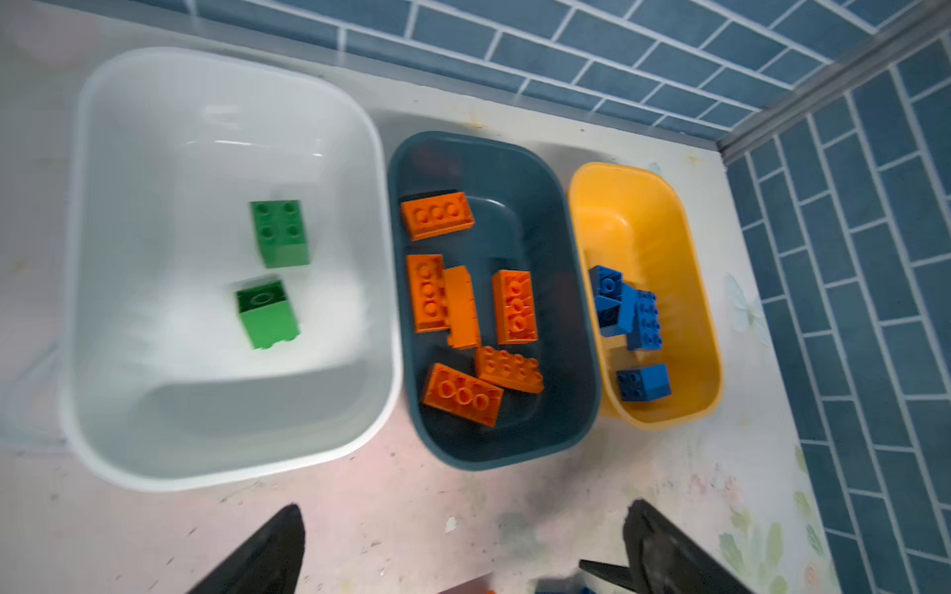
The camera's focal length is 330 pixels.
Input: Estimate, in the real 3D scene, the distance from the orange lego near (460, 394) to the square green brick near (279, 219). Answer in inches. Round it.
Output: My estimate is 7in.
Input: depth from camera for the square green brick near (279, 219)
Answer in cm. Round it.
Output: Estimated at 23cm.
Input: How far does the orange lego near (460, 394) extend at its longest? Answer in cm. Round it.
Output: It measures roughly 6cm.
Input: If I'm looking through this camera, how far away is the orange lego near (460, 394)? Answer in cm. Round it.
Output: The camera is 29cm from the orange lego near (460, 394).
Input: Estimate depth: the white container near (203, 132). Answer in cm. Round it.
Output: Depth: 25cm.
